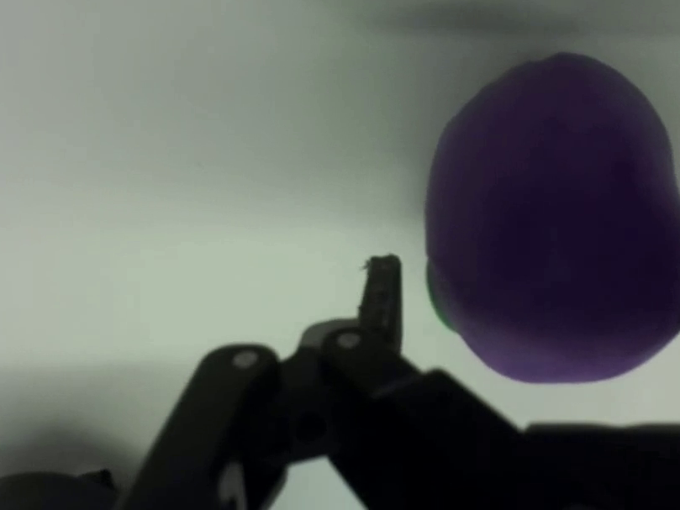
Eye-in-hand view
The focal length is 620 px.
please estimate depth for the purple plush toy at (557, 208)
0.125 m or so.
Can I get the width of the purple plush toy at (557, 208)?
That'd be about 0.057 m.
